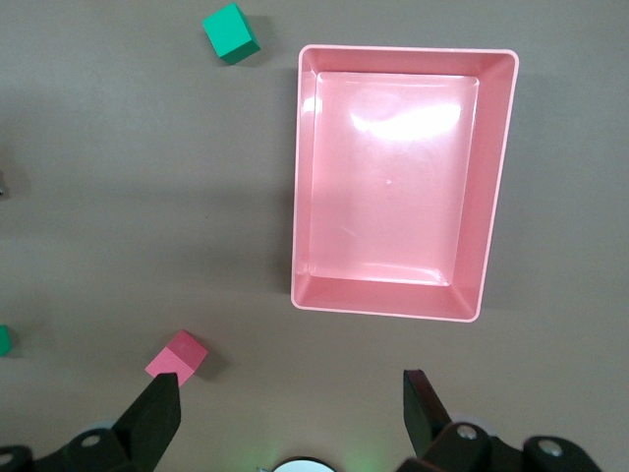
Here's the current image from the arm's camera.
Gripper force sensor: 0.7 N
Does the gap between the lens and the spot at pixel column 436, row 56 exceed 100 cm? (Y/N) N.
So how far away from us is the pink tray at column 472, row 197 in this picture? Roughly 51.0 cm.
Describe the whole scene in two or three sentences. An empty pink rectangular tray sits on a plain grey surface, with a green block and a pink block lying outside it. Part of another green object shows at the left edge. Two black gripper fingers reach in from the bottom of the view.
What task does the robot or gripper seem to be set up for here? Probably picking up blocks and placing them in the tray
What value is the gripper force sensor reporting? 0.7 N
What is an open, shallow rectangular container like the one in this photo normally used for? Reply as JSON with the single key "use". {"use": "holding or sorting small items"}
